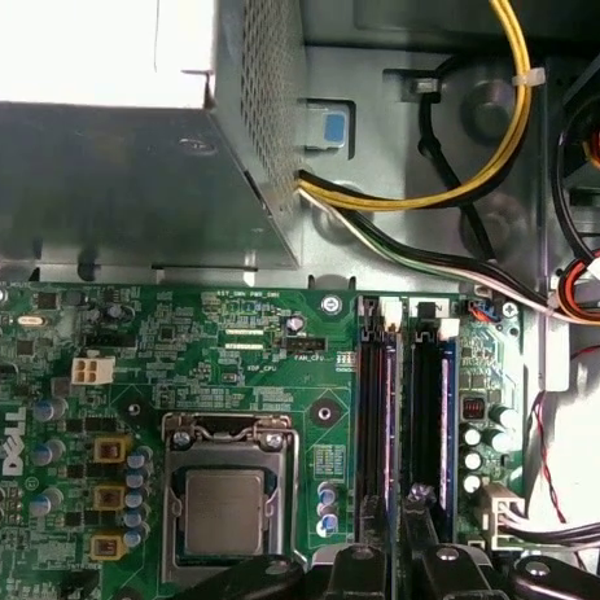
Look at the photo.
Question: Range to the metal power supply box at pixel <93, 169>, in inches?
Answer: 3.6 inches.

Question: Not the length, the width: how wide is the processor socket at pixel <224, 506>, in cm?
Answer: 3.0 centimeters.

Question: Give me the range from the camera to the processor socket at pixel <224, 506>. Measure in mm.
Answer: 196 millimeters.

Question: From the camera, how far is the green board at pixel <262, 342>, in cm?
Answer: 20.6 centimeters.

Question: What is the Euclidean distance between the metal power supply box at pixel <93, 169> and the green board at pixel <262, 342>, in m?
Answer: 0.120 meters.

